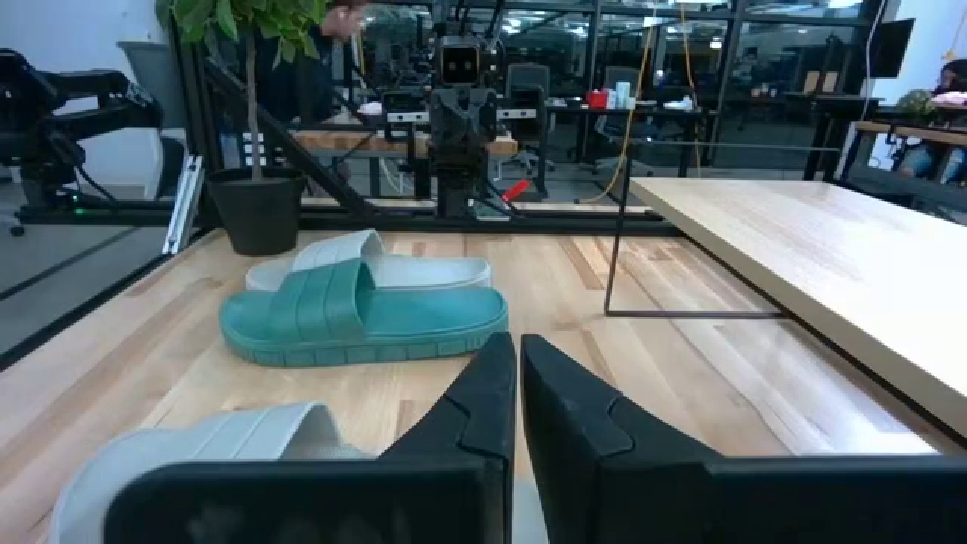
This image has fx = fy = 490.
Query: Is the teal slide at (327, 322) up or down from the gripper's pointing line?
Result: down
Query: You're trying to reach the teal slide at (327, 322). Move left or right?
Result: left
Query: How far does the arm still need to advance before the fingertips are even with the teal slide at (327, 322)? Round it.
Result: 0.27 meters
